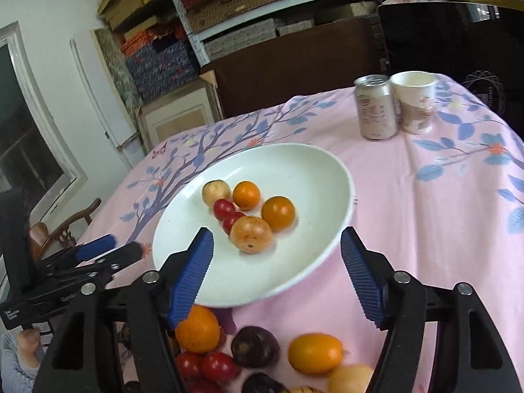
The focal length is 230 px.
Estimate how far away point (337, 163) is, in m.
0.273
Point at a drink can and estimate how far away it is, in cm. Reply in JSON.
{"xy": [376, 107], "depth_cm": 30.6}
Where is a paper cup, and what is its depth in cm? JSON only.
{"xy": [415, 101], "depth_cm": 27.9}
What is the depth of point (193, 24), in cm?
98.5
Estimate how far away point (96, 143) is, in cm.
109.8
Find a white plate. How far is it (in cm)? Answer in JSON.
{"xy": [307, 174], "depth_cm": 30.9}
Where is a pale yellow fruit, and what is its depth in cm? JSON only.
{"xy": [216, 190], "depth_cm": 30.1}
